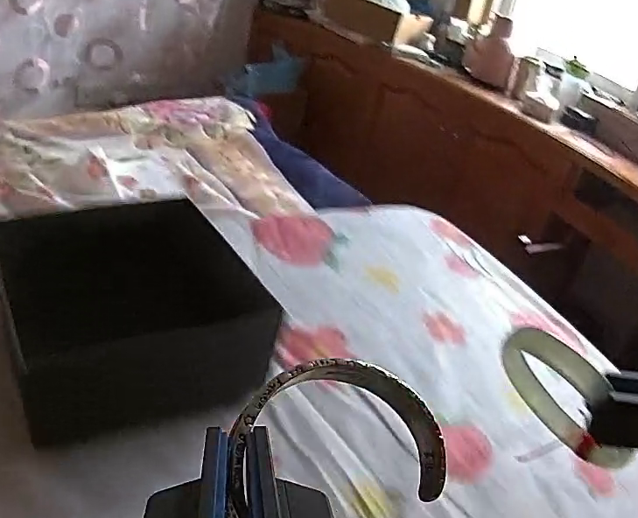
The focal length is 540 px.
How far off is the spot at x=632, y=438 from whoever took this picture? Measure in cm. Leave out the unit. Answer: 14.4
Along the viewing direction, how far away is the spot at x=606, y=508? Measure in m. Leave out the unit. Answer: 0.271
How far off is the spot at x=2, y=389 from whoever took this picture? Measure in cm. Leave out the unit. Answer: 23.6
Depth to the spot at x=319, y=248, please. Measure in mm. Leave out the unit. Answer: 436
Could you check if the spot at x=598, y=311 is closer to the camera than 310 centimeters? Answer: yes
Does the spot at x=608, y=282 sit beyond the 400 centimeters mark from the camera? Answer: no
